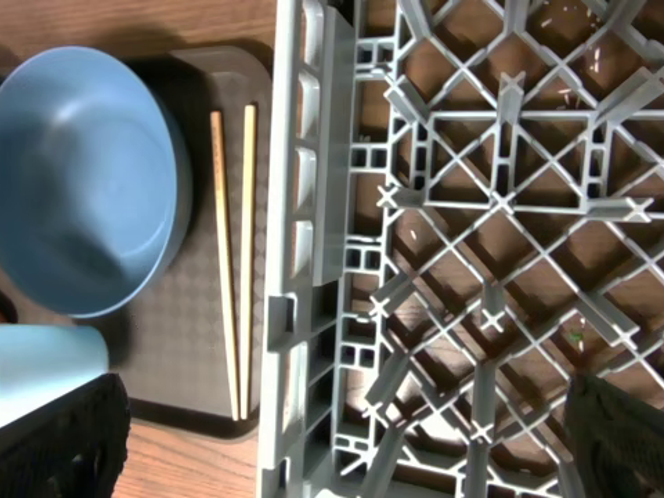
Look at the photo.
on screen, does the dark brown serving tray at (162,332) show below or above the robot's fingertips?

Above

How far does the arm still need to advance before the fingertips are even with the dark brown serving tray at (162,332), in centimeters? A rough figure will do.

24 centimeters

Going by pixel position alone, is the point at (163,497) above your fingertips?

No

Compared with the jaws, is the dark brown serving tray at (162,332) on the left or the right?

Left

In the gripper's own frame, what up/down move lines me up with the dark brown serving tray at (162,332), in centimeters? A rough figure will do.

15 centimeters down

